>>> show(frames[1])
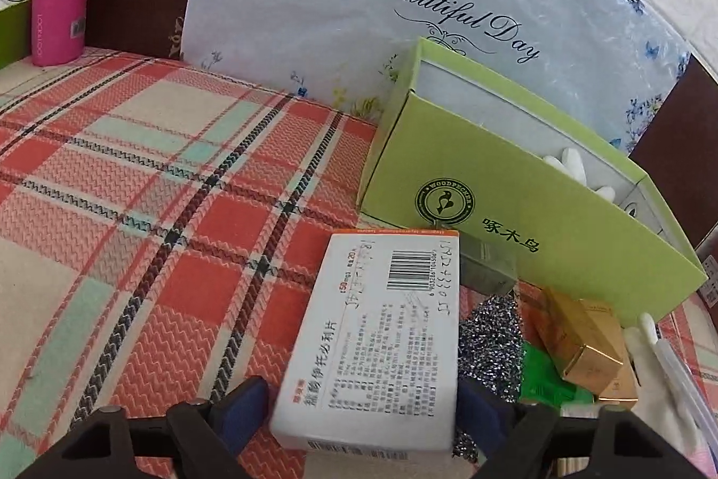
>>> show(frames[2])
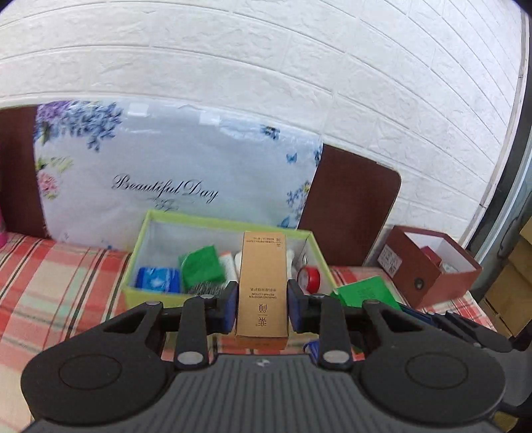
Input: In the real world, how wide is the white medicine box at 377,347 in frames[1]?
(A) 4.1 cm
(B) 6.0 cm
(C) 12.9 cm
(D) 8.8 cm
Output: (B)
